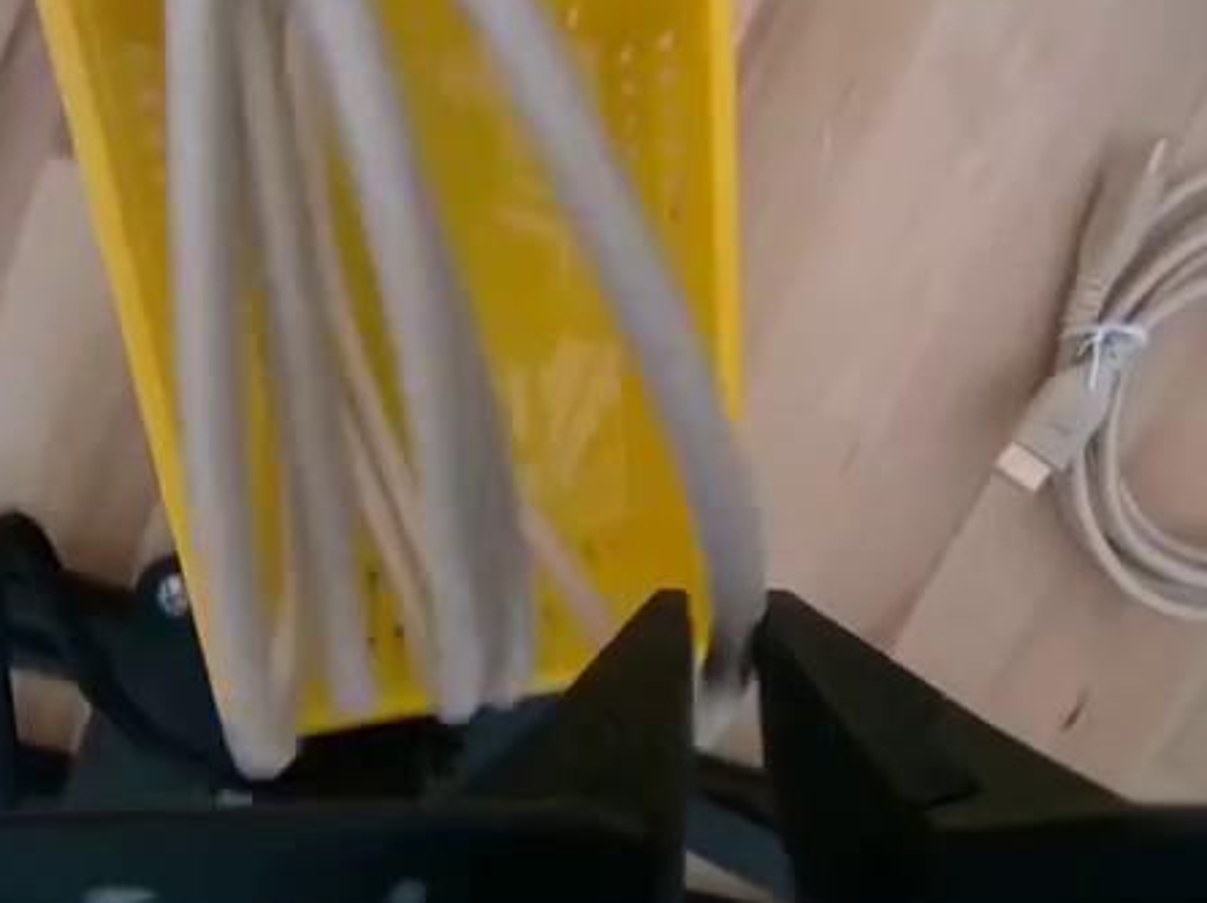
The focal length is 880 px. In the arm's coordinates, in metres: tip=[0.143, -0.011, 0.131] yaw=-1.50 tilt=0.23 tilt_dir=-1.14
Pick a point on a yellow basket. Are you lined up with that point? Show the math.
Yellow basket: at (646, 31)
Going straight down, the gripper lands at: (581, 426)
Offset right in the picture ≈ 0.012 m
Offset up in the picture ≈ 0.091 m
Picture right, in the arm's axes = (cos(yaw), sin(yaw)) = (cos(-1.50), sin(-1.50)) = (0.071, -0.997)
Picture up, in the arm's axes = (-sin(yaw), cos(yaw)) = (0.997, 0.071)
Move = offset right × picture right + offset up × picture up = 0.012 × (0.071, -0.997) + 0.091 × (0.997, 0.071) = (0.092, -0.006) m
Target = tip + move = (0.143, -0.011) + (0.092, -0.006) = (0.235, -0.017) m
Distance to move = √(0.092² + (-0.006)²) = 0.092 m
Lined up (within 0.02 m)? 0.092 ≥ 0.02, so no
